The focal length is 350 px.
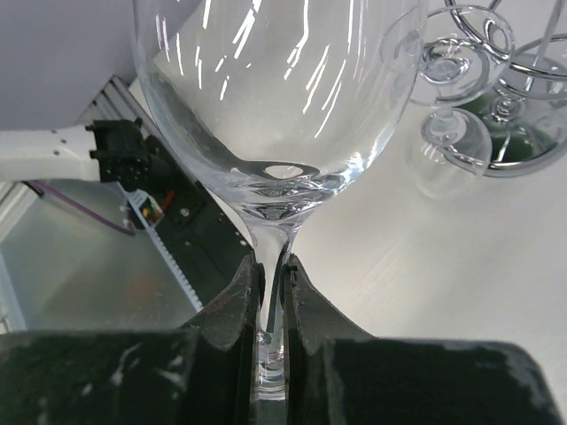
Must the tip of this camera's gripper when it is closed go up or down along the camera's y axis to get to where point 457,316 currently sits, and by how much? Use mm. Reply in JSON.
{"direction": "down", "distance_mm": 94}

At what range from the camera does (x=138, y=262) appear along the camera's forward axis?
0.60m

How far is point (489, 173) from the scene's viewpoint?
0.40 m

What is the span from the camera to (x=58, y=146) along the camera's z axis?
1.454 feet

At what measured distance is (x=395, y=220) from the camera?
0.44 meters

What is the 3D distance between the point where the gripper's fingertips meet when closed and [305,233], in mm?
338

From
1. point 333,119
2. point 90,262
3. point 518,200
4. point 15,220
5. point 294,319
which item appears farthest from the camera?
point 15,220

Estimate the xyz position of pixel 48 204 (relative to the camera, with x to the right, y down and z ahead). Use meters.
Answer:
(-0.511, -0.025, 0.746)

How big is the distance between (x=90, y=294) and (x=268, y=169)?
64.0 centimetres

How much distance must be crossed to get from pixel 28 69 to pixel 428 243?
0.75m

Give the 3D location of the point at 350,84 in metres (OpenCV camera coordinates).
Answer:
(0.022, -0.043, 0.115)

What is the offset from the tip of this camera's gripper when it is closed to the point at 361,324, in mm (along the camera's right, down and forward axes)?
(101, 115, 280)

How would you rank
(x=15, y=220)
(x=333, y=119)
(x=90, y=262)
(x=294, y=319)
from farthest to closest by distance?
(x=15, y=220) > (x=90, y=262) > (x=333, y=119) > (x=294, y=319)

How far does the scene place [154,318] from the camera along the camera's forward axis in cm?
55.7

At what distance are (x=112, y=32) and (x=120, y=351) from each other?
2.679 feet

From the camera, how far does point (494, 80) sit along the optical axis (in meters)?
0.20

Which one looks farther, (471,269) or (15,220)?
(15,220)

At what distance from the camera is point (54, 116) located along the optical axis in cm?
72.3

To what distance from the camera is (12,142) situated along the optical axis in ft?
1.38

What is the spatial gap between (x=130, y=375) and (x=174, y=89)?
9.4 centimetres

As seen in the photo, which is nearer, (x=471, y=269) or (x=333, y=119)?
(x=333, y=119)

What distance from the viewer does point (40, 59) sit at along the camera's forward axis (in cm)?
64.0

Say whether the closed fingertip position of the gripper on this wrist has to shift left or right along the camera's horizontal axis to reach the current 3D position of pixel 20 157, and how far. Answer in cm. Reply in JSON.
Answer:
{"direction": "left", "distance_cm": 31.9}

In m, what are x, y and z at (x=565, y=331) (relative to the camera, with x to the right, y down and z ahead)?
(0.284, 0.117, 0.346)

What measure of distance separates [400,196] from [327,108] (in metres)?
0.35

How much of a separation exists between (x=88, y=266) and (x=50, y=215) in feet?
0.59

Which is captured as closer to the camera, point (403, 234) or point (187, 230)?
point (403, 234)
